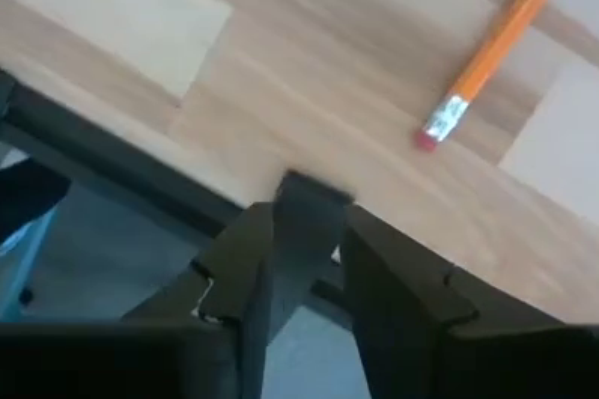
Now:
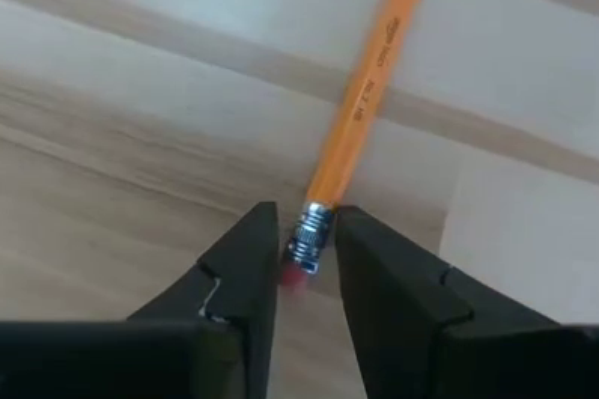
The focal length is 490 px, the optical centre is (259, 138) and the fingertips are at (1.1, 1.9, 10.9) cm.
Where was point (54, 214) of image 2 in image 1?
[274, 33]
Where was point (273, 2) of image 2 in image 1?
out of view
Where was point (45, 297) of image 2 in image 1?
[258, 87]
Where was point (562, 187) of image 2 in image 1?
out of view
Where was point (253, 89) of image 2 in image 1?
out of view
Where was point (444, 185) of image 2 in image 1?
[547, 78]
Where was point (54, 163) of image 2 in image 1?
out of view
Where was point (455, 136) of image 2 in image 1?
[569, 45]
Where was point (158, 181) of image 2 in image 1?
[349, 27]
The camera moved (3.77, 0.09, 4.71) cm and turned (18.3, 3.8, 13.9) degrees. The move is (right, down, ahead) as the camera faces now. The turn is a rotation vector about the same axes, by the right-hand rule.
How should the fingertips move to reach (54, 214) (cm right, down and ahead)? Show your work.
Match in image 1: (274, 33)
Lens distortion: small
Corrected for the turn = (274, 33) rotated by (-18.3, -3.8, -13.9) degrees = (235, 193)
Disparity in x = 235 − 54 = 181 px
Pixels from centre = 235 − 259 = -24 px
Depth = (focal length × move right − pixels from centre × move ahead) ÷ disparity = (490 × 3.77 − (-24) × 4.71) ÷ 181 = (1847.3 − (-113.04)) ÷ 181 = 1960.34 ÷ 181 = 10.8 cm
Right of the camera = (x − centre x) × depth ÷ focal length = (54 − 259) × 10.8 ÷ 490 = -4.5 cm
Down from the camera = (y − centre y) × depth ÷ focal length = (214 − 138) × 10.8 ÷ 490 = 1.7 cm
From the fingertips = (right, down, depth) − fingertips = (-4.5, 1.7, 10.8) − (1.1, 1.9, 10.9) = (-5.6, -0.2, -0.1) cm
Between the fingers? no
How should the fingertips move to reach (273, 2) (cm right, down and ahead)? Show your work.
Match in image 1: out of view, so can't triangulate
Depth ≈ 11.8 cm
Right of the camera = (x − centre x) × depth ÷ focal length = (273 − 259) × 11.8 ÷ 490 = 0.3 cm
Down from the camera = (y − centre y) × depth ÷ focal length = (2 − 138) × 11.8 ÷ 490 = -3.3 cm
From the fingertips = (right, down, depth) − fingertips = (0.3, -3.3, 11.8) − (1.1, 1.9, 10.9) = (-0.8, -5.2, 0.9) cm
Between the fingers? no
